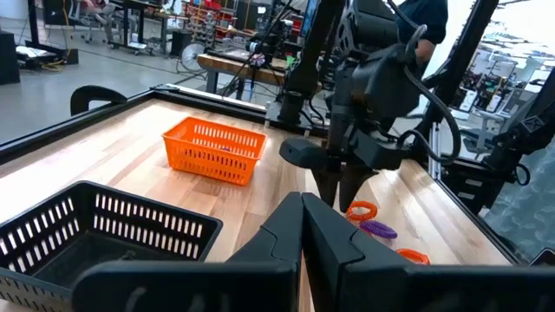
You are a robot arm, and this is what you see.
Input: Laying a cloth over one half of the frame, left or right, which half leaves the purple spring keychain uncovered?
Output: left
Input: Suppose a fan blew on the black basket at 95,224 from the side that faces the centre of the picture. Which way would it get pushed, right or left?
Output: left
